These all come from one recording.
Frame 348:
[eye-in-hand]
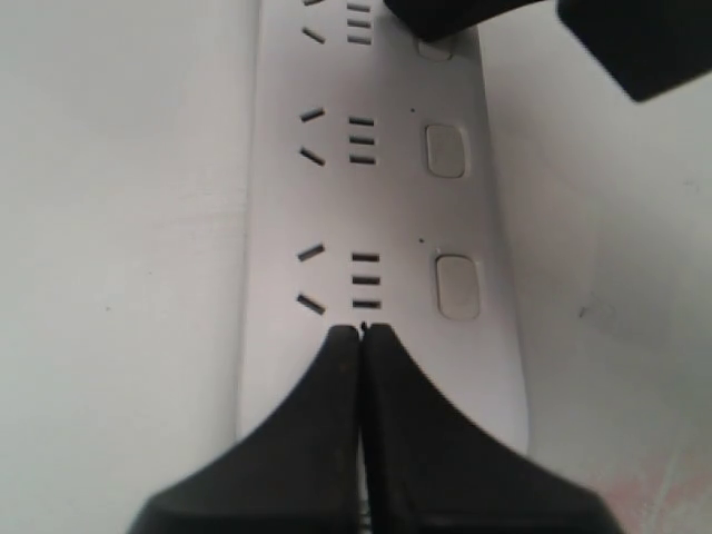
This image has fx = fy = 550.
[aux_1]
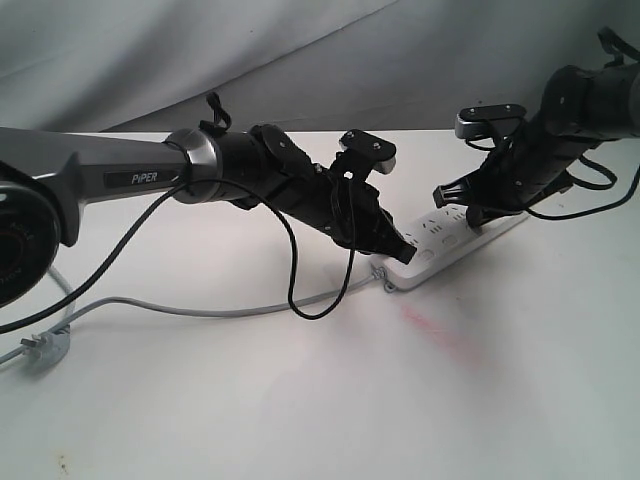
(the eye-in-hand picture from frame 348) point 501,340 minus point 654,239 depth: -52 millimeters
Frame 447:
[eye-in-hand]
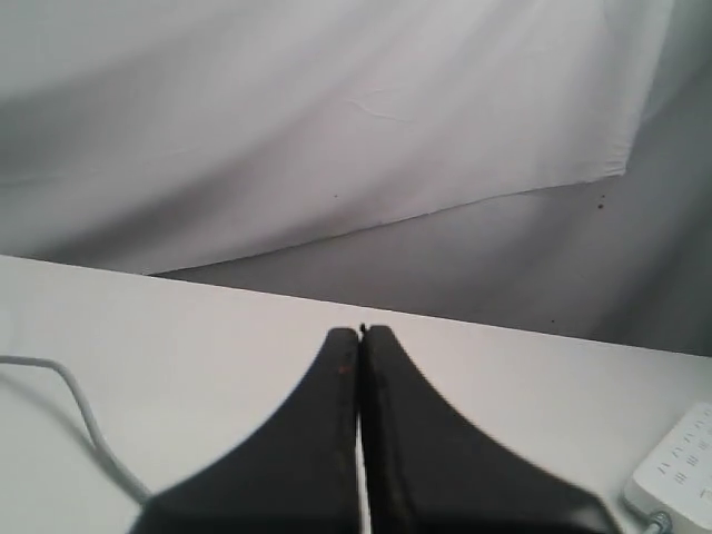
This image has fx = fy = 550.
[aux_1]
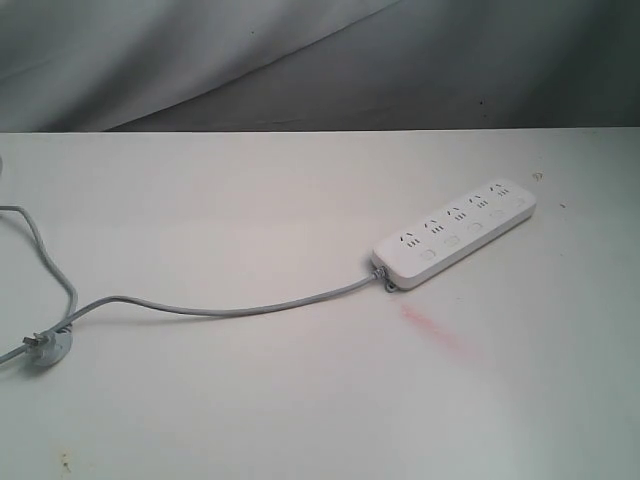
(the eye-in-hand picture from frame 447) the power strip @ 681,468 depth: 502 millimeters
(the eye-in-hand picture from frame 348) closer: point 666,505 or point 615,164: Point 666,505
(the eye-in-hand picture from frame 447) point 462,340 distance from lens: 689 millimeters
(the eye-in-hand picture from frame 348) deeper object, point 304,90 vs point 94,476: Point 304,90
